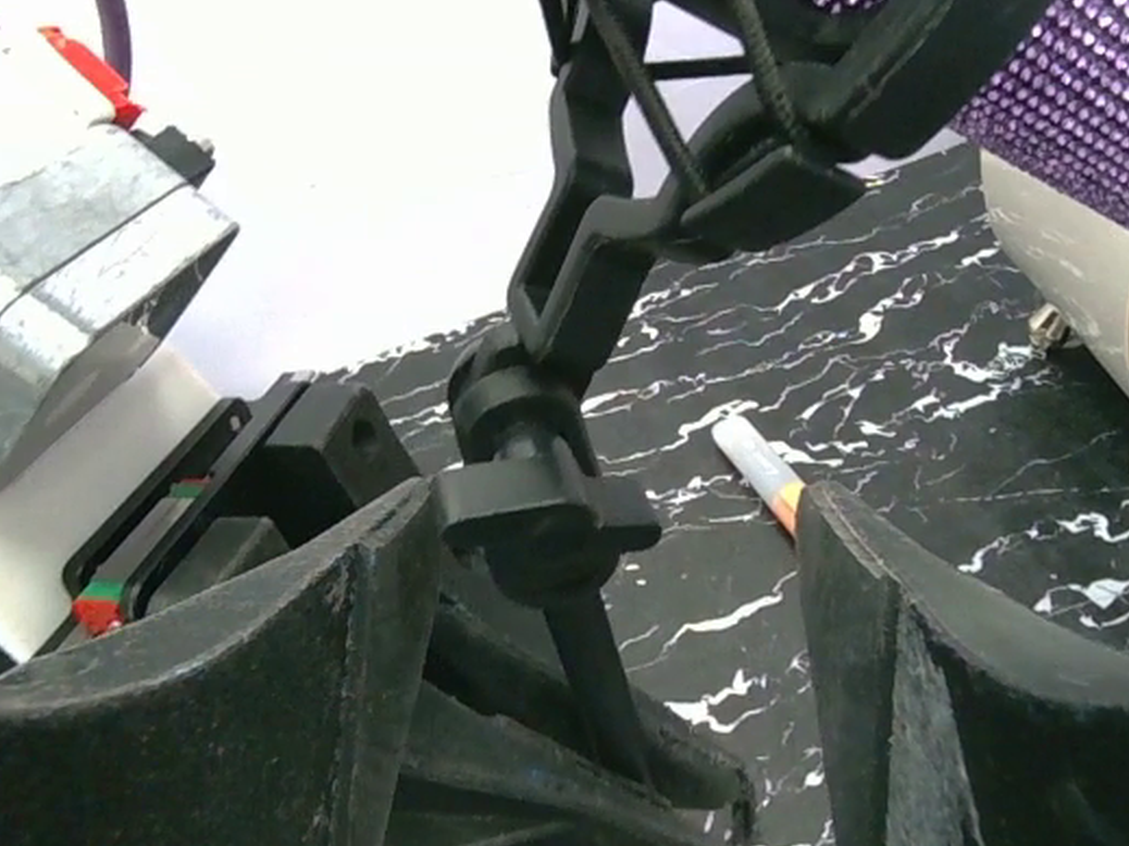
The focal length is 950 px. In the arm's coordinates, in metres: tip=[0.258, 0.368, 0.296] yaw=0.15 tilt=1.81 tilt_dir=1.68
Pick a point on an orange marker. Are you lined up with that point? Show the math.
Orange marker: pixel (742, 444)
Where the gripper would land if lowered straight down: (691, 772)
Gap right in the image ≈ 0.014 m
Gap up in the image ≈ 0.309 m
Image right, in the arm's axes = (cos(yaw), sin(yaw)) = (cos(0.15), sin(0.15)) = (0.989, 0.149)
Image up, in the arm's axes = (-sin(yaw), cos(yaw)) = (-0.149, 0.989)
Move = gap right × image right + gap up × image up = 0.014 × (0.989, 0.149) + 0.309 × (-0.149, 0.989) = (-0.032, 0.308) m
Target = tip + move = (0.258, 0.368) + (-0.032, 0.308) = (0.226, 0.676) m
Distance to move = √((-0.032)² + 0.308²) = 0.310 m
Lined up (within 0.02 m)? 0.310 ≥ 0.02, so no
